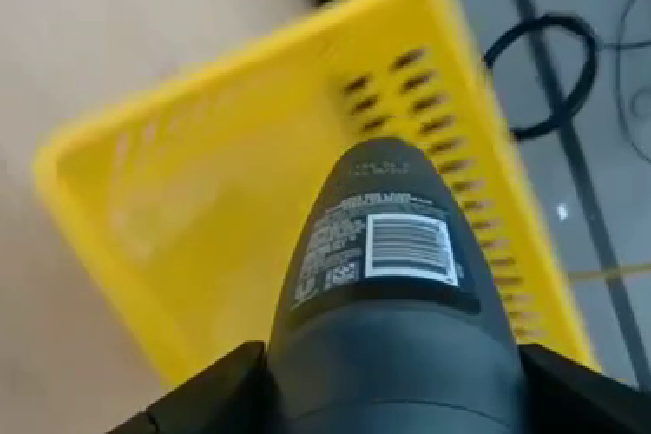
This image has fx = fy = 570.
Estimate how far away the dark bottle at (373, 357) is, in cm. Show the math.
True size ≈ 3.9 cm
Edge pixels: (269, 357), (518, 357)
Size in pixels = 518 - 269 = 249 px
Depth = focal length · true size / size in pixels = 570 · 3.9 / 249 = 8.9 cm
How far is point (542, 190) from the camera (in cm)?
141.1
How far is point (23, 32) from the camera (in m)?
0.150
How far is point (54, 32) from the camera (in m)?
0.154
